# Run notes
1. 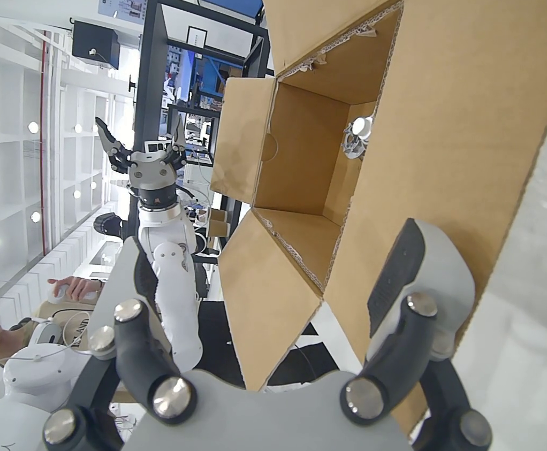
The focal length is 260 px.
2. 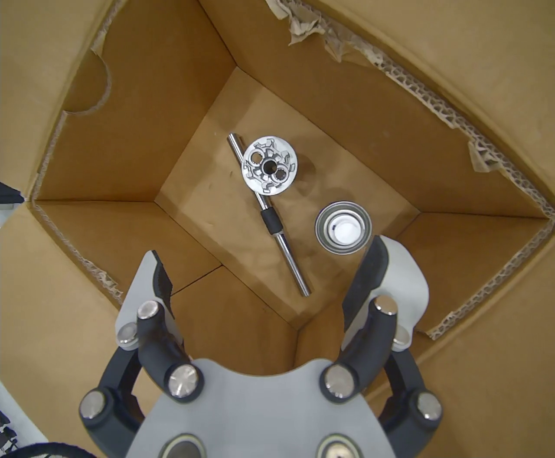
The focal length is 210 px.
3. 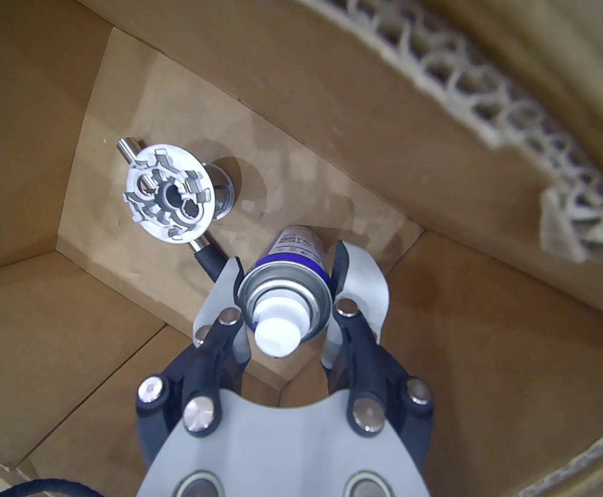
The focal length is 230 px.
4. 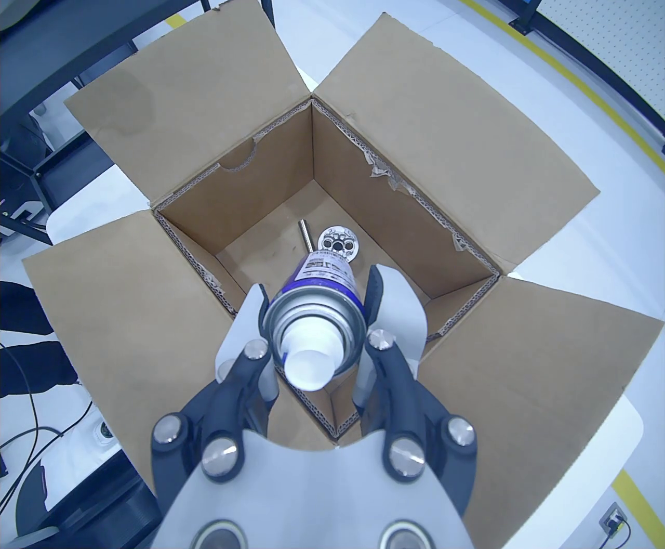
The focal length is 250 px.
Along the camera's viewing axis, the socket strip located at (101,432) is 23.0 inches out.
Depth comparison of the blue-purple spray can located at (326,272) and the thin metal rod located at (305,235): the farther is the thin metal rod.
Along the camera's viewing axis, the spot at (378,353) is 3.4 inches out.
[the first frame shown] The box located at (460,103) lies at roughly 4.7 inches from the camera.
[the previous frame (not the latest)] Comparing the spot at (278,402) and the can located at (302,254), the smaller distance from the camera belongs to the can located at (302,254).
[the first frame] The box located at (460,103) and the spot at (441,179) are 1.6 inches apart.
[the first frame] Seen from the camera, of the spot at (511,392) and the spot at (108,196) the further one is the spot at (108,196).
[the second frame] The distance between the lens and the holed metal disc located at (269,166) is 8.4 inches.
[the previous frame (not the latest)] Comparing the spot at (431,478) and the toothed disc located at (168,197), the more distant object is the toothed disc located at (168,197).
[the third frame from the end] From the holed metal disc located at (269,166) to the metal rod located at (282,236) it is 3.4 inches.
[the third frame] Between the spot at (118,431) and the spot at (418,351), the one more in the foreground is the spot at (418,351).
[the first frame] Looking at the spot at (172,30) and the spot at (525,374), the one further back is the spot at (172,30).
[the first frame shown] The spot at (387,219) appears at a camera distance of 6.4 inches.
